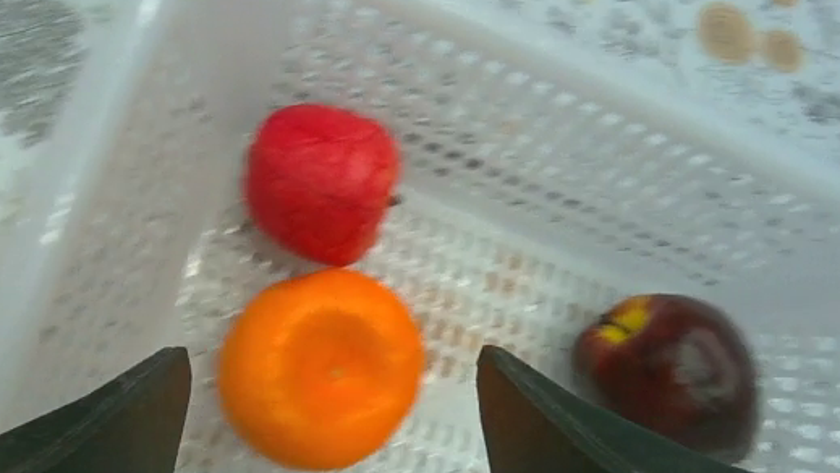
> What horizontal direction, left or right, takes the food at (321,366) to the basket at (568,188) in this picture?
right
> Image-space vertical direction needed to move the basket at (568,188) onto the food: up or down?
down
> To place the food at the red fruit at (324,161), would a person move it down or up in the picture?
up
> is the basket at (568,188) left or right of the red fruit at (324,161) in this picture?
right
